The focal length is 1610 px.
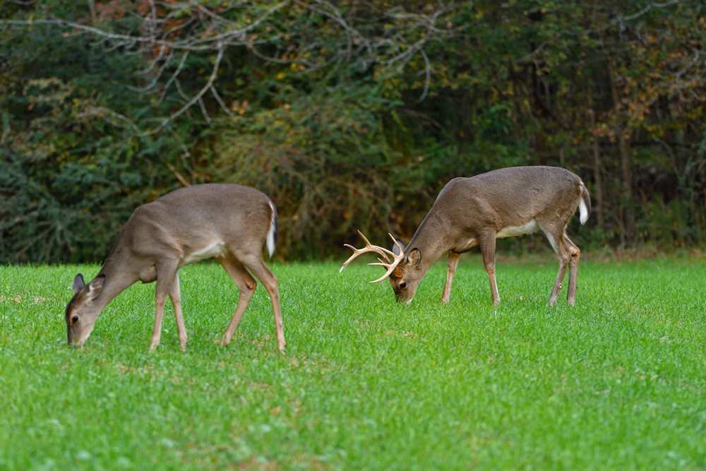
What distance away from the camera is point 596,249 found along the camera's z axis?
3419 cm

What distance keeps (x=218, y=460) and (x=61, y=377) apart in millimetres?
2891

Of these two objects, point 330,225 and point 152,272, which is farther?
point 330,225

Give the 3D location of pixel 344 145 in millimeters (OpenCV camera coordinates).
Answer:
(-183, -1863, 33500)

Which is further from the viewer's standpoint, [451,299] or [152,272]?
[451,299]

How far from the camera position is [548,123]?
37.8 metres

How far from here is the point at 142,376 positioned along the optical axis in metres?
10.9

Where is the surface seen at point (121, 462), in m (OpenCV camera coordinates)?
(-1.14, 1.12, 7.95)

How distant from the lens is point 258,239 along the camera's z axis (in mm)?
12187

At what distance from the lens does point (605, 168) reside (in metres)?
37.7

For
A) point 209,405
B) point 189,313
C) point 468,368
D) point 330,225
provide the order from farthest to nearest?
point 330,225
point 189,313
point 468,368
point 209,405

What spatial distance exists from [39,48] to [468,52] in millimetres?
9438

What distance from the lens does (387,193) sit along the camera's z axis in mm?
33781

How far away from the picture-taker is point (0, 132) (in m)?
35.4

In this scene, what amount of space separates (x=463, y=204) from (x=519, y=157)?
17744mm

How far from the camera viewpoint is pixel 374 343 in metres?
13.0

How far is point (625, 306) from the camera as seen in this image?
17.2 metres

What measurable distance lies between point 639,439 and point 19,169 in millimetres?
27144

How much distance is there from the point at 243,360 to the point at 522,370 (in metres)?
2.05

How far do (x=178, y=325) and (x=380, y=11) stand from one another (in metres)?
21.5

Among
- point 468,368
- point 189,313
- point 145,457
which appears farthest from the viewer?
point 189,313

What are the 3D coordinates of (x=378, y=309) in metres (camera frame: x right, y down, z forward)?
(0.24, 0.72, 15.74)
